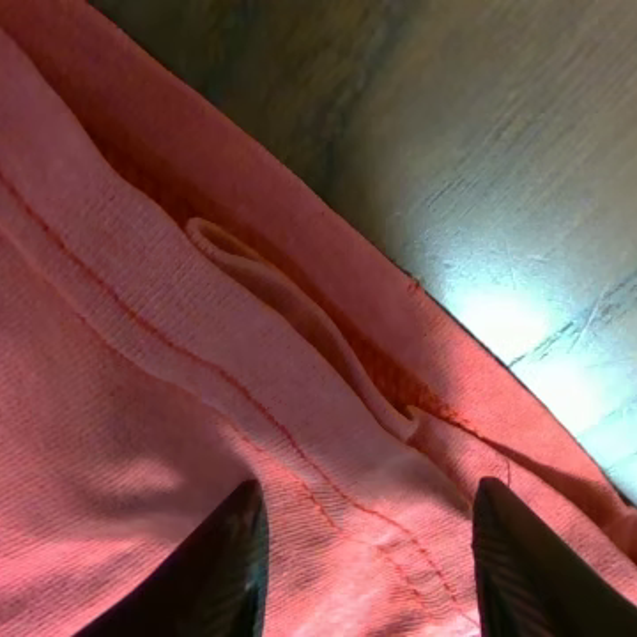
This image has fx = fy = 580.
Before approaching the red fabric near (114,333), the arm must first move 35 millimeters to the left and 36 millimeters up.
